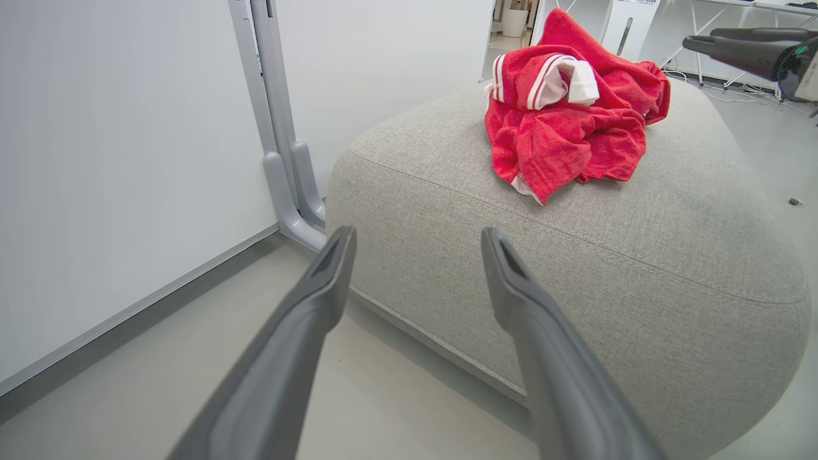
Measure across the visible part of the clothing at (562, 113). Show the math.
Real size ~ 17.8 cm
Edges: (494, 74), (640, 158)
Apparent size = sqrt((640 - 494)**2 + (158 - 74)**2) = 168 px
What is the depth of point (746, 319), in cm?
23.7
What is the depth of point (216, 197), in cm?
54.9
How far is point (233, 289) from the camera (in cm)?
61.9
